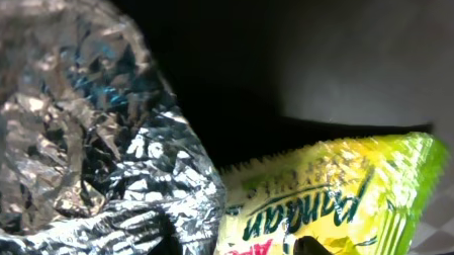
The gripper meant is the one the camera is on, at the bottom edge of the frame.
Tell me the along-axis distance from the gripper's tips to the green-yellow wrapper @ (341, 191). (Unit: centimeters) 1.0 centimeters.
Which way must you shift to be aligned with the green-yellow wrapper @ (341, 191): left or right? Right.
